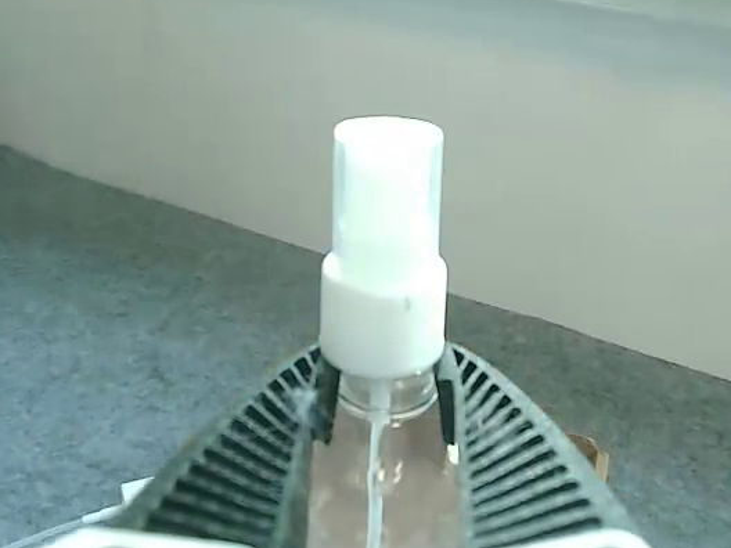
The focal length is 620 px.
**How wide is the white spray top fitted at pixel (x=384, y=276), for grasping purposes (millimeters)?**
Approximately 18 mm

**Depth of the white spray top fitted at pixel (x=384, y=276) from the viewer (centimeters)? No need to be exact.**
Approximately 10 cm

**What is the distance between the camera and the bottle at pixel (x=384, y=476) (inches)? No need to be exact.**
Approximately 5 in

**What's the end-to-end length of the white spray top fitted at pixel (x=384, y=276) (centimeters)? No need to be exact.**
Approximately 5 cm

